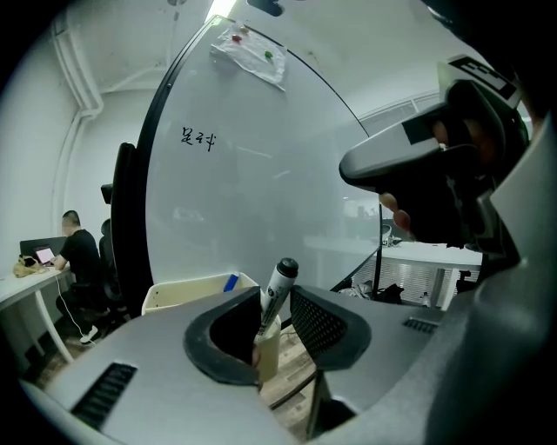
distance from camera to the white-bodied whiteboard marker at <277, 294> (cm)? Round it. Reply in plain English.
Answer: The camera sees the white-bodied whiteboard marker at <277, 294> at a depth of 10 centimetres.
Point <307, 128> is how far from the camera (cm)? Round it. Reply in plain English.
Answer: The range from the camera to point <307, 128> is 30 centimetres.
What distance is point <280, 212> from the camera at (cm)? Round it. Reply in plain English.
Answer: The camera is separated from point <280, 212> by 23 centimetres.
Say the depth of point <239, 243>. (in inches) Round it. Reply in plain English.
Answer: The camera is separated from point <239, 243> by 7 inches.
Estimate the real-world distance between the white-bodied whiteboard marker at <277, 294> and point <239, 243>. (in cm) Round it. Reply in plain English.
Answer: The distance from the white-bodied whiteboard marker at <277, 294> to point <239, 243> is 11 centimetres.
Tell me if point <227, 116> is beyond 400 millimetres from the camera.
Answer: no
